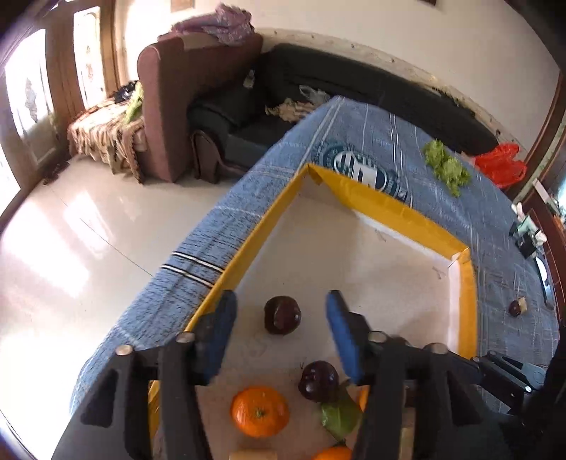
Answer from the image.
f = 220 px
Assess if the surface at (454, 206) is at a larger distance from the camera than the surface at (230, 133). -> Nope
The surface at (359, 373) closer than the surface at (118, 156)? -> Yep
Is the surface at (170, 361) located more distant from the camera compared to the surface at (114, 130)? -> Nope
What's the as-the-crow-flies distance from the surface at (454, 206) to the surface at (230, 133)? Answer in meters. Leave out the unit. -> 1.032
For this image, determine the depth of the surface at (209, 205). Answer in meters. Leave out the unit. -> 1.228
